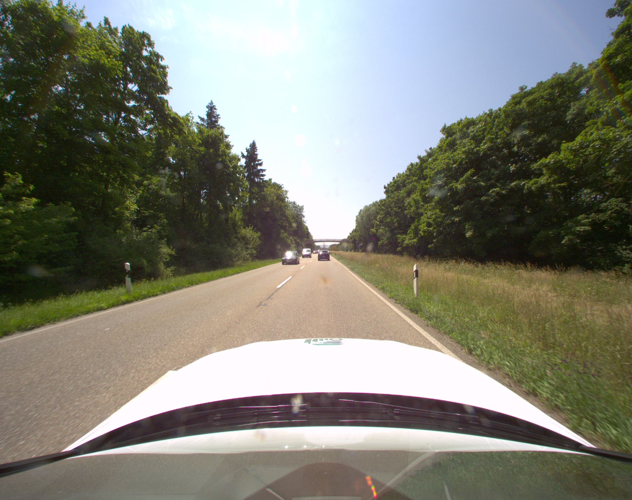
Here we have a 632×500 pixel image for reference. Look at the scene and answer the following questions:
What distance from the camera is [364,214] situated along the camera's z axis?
64237 millimetres

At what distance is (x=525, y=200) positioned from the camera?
19.3 meters

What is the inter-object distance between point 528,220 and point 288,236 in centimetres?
5800

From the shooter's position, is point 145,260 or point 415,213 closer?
point 145,260

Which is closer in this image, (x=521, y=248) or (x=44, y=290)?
(x=44, y=290)

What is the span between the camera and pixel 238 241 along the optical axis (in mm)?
32708

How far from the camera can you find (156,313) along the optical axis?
5.95m

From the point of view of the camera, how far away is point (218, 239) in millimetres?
29405

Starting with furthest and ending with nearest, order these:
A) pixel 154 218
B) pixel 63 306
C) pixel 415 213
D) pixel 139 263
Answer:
pixel 415 213, pixel 154 218, pixel 139 263, pixel 63 306

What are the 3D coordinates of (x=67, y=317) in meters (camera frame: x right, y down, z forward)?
(-5.84, 1.57, 5.47)

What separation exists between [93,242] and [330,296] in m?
11.3

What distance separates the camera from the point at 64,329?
471 centimetres

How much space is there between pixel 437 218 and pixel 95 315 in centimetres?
2463

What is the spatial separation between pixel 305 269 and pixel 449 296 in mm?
12860

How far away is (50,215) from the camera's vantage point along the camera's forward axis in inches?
332

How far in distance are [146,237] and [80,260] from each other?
13.9 feet

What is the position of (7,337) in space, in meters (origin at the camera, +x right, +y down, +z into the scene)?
(-5.66, 1.59, 4.28)

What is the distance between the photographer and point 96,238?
431 inches

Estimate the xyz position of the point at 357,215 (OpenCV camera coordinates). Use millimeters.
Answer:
(10209, -8871, 65347)

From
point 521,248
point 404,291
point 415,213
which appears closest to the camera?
point 404,291

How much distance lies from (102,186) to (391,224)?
39505 millimetres

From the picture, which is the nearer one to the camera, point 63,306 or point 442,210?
point 63,306

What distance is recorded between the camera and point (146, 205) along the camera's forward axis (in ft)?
64.0
